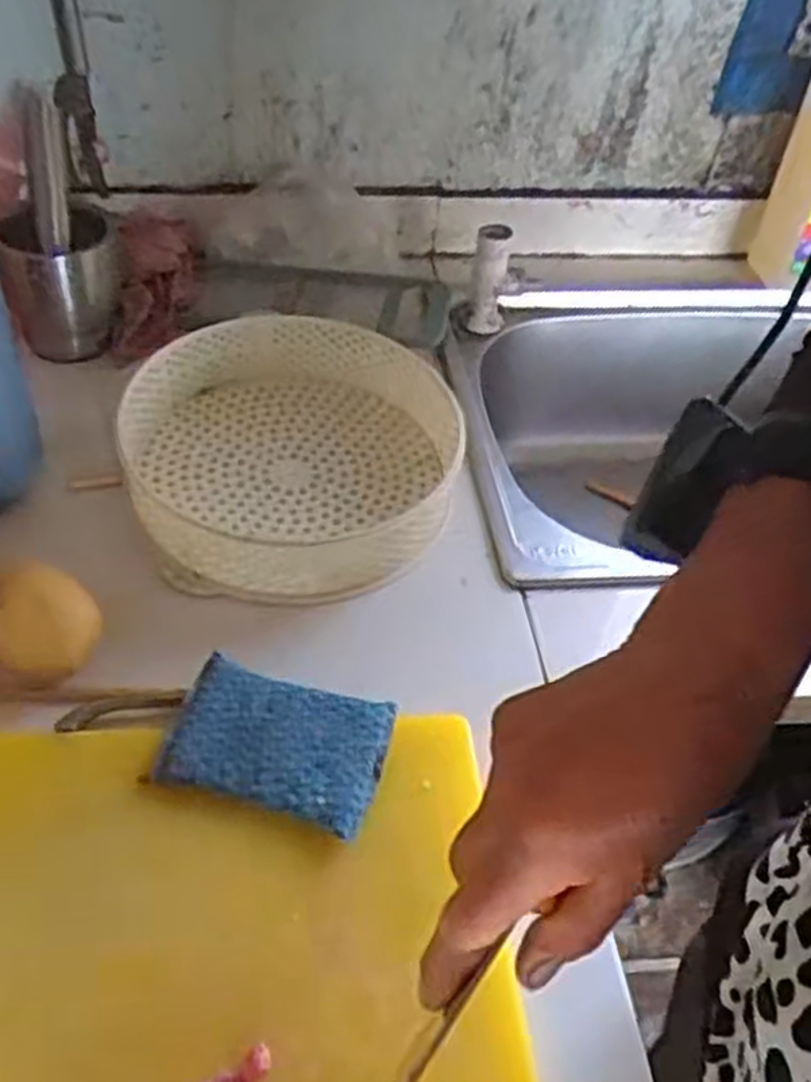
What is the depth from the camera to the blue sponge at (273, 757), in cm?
49.9
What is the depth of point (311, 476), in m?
0.63
